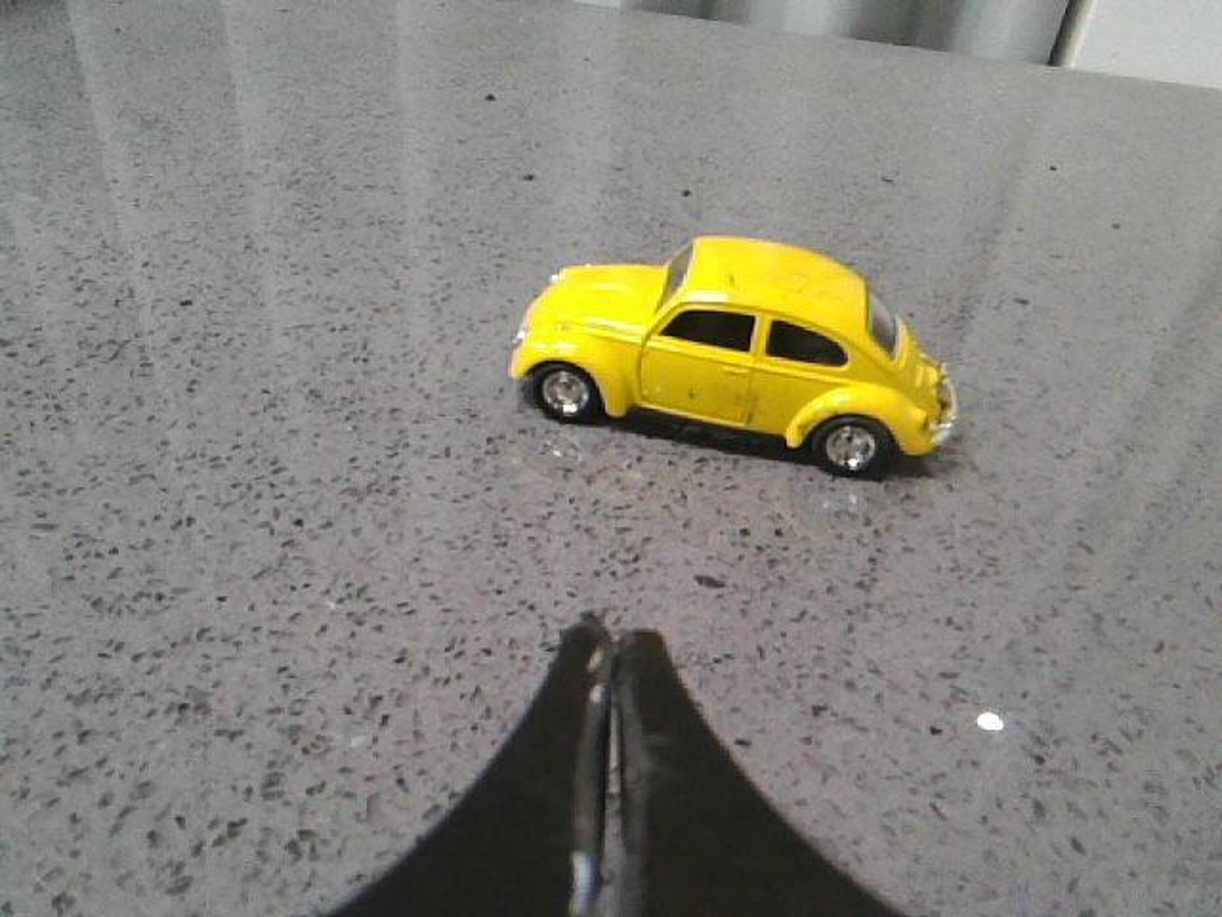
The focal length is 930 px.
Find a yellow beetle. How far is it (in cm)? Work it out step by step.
Position in the image: (757, 335)
Edge pixels: (531, 305), (951, 385)
Apparent span = sqrt((951 - 531)**2 + (385 - 305)**2) = 428 px
True span ~ 10.5 cm
Depth = focal length * true span / apparent span = 930 * 10.5 / 428 = 22.8 cm
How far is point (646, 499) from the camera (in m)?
0.209
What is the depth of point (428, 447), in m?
0.216
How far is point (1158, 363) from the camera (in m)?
0.282
